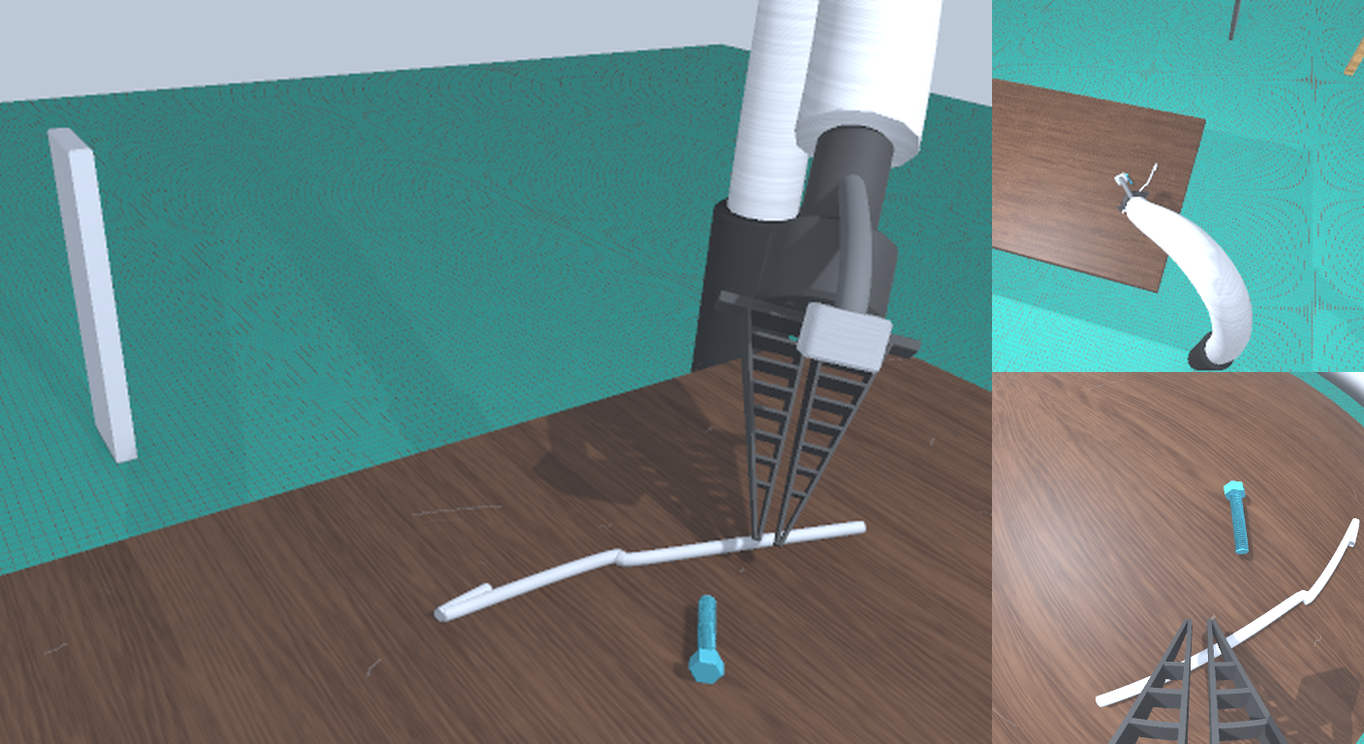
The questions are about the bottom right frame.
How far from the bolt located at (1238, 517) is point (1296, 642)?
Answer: 3 inches
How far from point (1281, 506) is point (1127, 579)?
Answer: 5 inches
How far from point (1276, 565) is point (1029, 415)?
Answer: 12 inches
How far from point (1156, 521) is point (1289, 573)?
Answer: 4 inches
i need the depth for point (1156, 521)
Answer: 5 inches
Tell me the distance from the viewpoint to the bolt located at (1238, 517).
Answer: 5 inches
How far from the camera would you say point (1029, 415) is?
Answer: 7 inches
